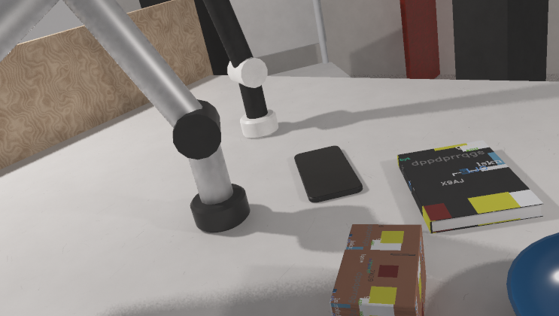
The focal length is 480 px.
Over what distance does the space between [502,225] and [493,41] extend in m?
1.192

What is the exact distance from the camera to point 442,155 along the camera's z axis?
64.5 centimetres

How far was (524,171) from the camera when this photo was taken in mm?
597

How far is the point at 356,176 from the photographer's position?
0.657 metres

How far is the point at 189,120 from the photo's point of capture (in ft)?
1.811

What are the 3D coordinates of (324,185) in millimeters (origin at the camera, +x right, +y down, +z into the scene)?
(62, 37, 652)

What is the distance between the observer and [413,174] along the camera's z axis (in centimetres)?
61.3

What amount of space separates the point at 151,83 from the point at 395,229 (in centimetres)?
30.9

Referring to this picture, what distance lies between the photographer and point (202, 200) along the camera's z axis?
0.615m

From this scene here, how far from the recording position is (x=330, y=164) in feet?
2.317

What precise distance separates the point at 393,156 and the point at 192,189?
30.9 centimetres

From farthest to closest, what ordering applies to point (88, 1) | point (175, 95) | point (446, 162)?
point (446, 162) → point (175, 95) → point (88, 1)

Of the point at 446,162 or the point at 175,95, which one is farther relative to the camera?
the point at 446,162

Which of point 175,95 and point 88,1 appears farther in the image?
point 175,95

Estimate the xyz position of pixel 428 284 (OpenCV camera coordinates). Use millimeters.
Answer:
(141, 120, 452)

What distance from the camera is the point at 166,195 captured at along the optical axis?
0.739 meters

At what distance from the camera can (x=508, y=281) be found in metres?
0.375

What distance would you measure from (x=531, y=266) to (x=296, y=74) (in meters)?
1.738

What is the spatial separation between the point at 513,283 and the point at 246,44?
23.28 inches

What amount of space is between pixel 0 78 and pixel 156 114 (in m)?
0.331

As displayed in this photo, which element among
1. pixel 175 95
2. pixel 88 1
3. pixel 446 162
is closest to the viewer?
pixel 88 1

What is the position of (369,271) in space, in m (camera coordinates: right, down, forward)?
(0.074, 0.093, 0.391)
